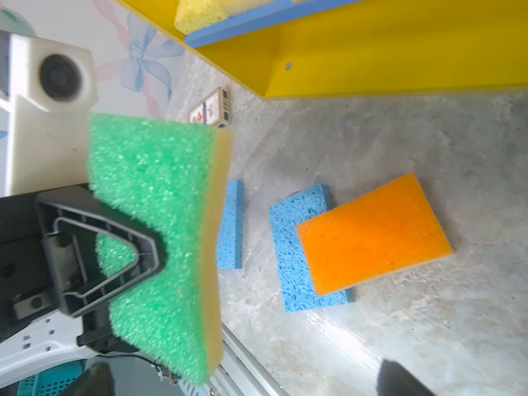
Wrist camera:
(1) Are the gripper and the small printed box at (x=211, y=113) aligned to within 0.029 metres?
Solution: No.
(2) Is the arm lined up on the green sponge at (x=158, y=165), give or take 0.026 metres?
Solution: No.
(3) how far should the hand go to the side and up or down to be in front of the yellow sponge at (x=200, y=11)
Answer in a sentence.
Solution: To center the yellow sponge at (x=200, y=11) on the tool axis, the gripper moves 0.036 metres to the left and 0.128 metres up.
(4) I'd like the distance from the camera to the light blue sponge at (x=309, y=203). Answer in a sentence.
Solution: In this image, the depth of the light blue sponge at (x=309, y=203) is roughly 0.314 metres.
(5) Check the distance from my fingertips to the orange sponge at (x=381, y=233). Answer in a sentence.
Solution: Measured from the fingertips, the orange sponge at (x=381, y=233) is 0.198 metres away.
(6) What is the lateral distance, with direction, from the gripper tips to the light blue sponge at (x=309, y=203)? Answer in a sentence.
Solution: Relative to the jaws, the side-to-side position of the light blue sponge at (x=309, y=203) is 0.075 metres to the right.
(7) How far is the small printed box beyond where the jaws currently end, along the gripper axis? Answer in a sentence.
Solution: The forward distance from the fingertips along the gripper's axis to the small printed box is 0.421 metres.
